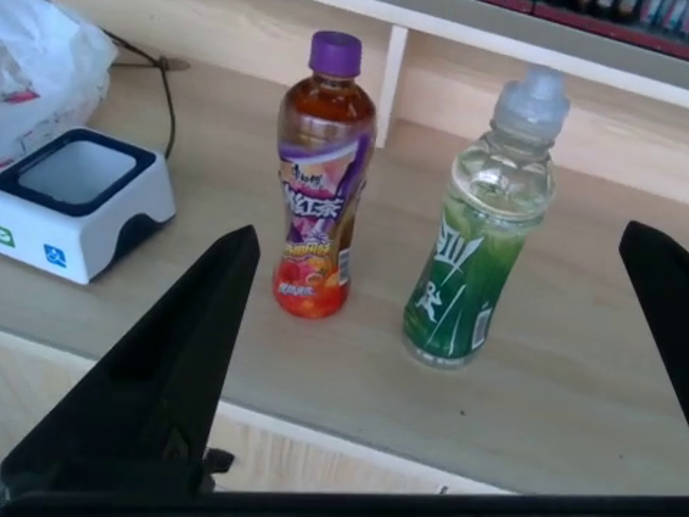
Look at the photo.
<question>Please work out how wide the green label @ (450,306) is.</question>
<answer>5.7 centimetres</answer>
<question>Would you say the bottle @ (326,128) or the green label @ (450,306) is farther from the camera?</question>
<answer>The green label lies farther out.</answer>
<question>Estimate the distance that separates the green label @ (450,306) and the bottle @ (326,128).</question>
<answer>Approximately 14.8 centimetres.</answer>
